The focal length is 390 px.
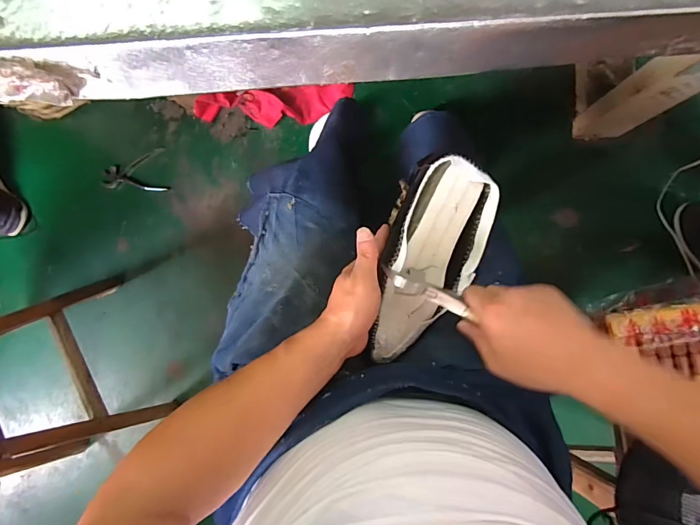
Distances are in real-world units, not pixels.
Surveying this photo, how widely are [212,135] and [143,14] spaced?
684 millimetres

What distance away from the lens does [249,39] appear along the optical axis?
0.324 metres

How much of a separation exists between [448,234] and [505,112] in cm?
60.8

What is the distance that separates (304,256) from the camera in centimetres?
47.2

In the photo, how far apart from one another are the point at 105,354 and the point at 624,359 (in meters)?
1.091

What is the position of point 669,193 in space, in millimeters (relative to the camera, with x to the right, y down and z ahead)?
(703, -153, 904)

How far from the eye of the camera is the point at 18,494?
1.069m

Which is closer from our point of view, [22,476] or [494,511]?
[494,511]

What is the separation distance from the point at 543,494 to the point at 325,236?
1.074 feet

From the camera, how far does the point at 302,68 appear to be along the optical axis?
0.343m

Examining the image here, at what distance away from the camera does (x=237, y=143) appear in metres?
0.997

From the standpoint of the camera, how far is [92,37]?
343mm

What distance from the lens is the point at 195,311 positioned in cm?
105.7

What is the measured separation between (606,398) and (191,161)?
0.975 m

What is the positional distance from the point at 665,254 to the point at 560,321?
78.7cm

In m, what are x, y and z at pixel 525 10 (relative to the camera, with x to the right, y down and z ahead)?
(0.133, -0.191, 0.306)

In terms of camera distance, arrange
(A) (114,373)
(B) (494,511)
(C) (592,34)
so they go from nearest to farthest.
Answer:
(B) (494,511) → (C) (592,34) → (A) (114,373)

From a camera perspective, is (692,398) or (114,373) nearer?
(692,398)

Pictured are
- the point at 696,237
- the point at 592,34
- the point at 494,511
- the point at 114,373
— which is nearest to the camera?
the point at 494,511

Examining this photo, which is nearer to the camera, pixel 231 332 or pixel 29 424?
pixel 231 332

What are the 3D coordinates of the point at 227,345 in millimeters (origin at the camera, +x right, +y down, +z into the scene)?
(-148, 100, 469)

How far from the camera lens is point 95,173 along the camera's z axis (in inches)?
41.40

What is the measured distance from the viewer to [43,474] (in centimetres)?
108.6
